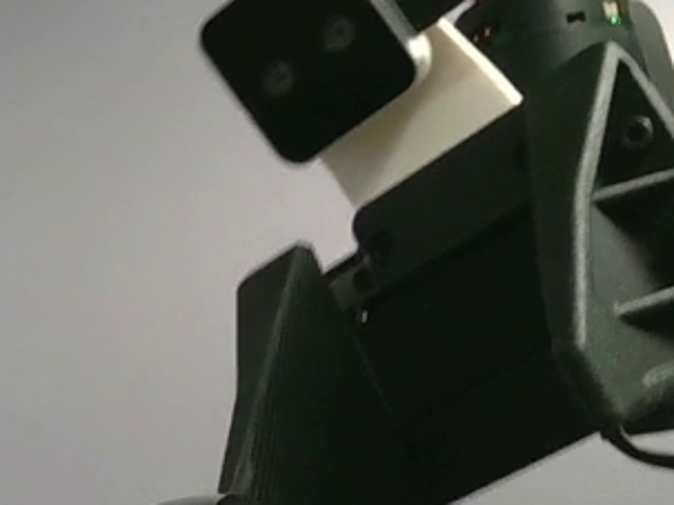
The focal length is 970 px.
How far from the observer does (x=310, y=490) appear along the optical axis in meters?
0.174

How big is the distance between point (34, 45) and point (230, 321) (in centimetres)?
32.8

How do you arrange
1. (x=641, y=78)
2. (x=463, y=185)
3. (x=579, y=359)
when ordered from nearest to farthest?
(x=579, y=359) → (x=641, y=78) → (x=463, y=185)

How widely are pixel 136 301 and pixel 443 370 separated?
0.641 meters

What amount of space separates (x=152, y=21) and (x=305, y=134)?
2.251 ft

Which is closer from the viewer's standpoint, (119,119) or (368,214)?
(368,214)

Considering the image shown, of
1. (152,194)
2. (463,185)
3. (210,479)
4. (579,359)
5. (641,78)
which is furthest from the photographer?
(152,194)

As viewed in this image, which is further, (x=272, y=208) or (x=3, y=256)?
(x=3, y=256)

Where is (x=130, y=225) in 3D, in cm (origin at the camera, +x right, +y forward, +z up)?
(-17.7, 83.7, 2.3)

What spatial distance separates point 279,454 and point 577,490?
22.83 inches

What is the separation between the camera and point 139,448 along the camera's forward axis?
0.795m

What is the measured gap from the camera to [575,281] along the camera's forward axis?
0.466ft

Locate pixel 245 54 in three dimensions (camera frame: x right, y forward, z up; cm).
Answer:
(-2.1, 22.5, 4.6)

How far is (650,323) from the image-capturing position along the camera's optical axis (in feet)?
0.538

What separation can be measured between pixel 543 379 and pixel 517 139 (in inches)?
2.02

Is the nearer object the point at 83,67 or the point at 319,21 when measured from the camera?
the point at 319,21

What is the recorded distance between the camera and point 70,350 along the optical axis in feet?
2.720

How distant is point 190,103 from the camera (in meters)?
0.845

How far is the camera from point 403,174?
0.237 meters

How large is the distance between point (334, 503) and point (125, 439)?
654 millimetres

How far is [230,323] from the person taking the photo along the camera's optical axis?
0.796m

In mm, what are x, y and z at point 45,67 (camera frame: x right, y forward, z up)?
(-265, 890, 168)

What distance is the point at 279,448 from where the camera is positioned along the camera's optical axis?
0.555ft
